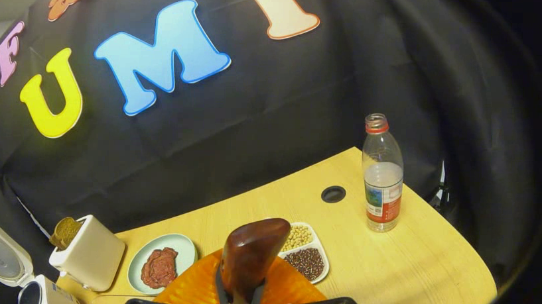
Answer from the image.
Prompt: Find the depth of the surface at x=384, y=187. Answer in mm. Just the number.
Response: 269

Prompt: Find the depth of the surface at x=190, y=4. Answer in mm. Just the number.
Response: 453

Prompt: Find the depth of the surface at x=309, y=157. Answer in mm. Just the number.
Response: 676

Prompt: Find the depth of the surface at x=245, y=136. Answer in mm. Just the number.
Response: 616

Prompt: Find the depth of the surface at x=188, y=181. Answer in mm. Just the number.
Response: 636

